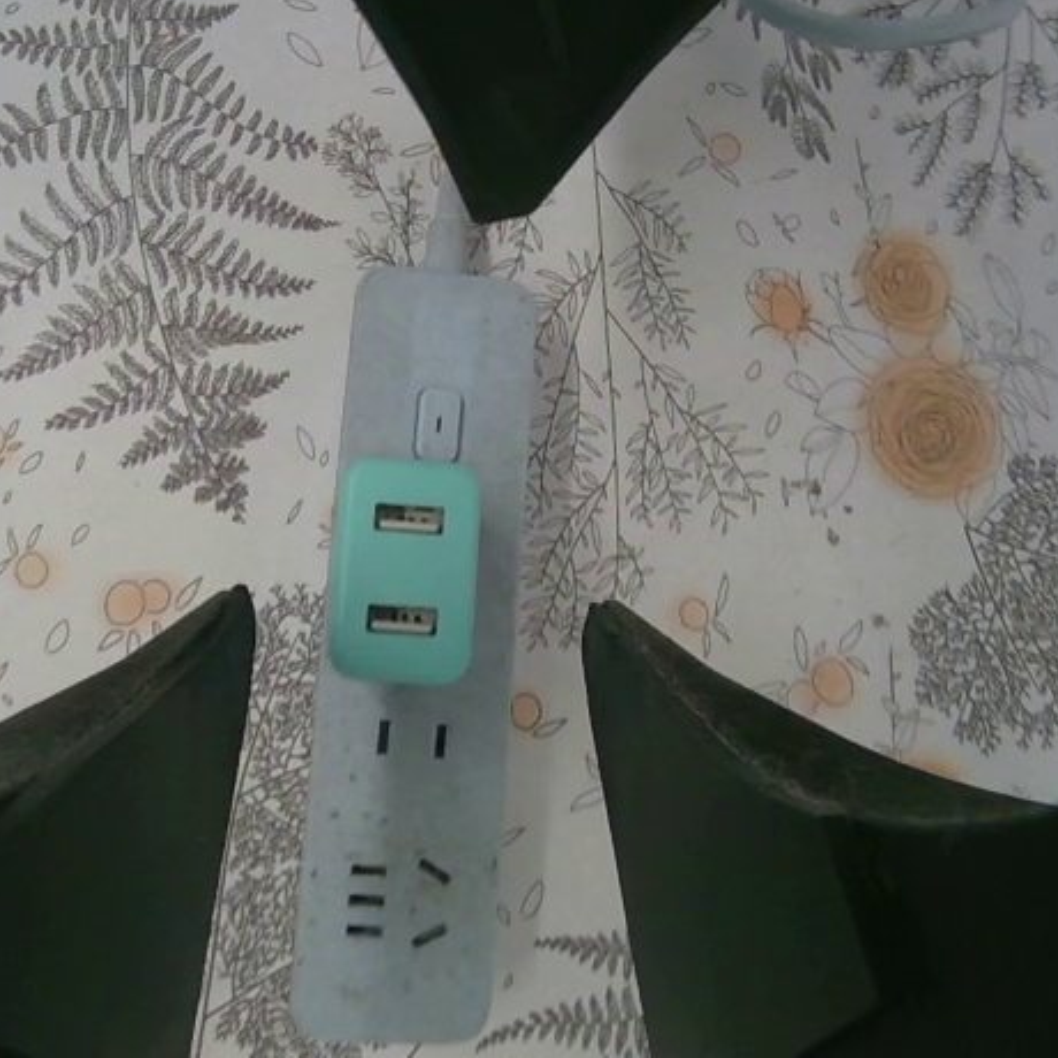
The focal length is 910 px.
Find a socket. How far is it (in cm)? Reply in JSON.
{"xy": [405, 810], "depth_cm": 19.9}
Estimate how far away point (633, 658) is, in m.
0.113
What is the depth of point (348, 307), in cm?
24.0
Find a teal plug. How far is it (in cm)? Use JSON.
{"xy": [405, 534], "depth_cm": 16.1}
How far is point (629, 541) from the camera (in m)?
0.241
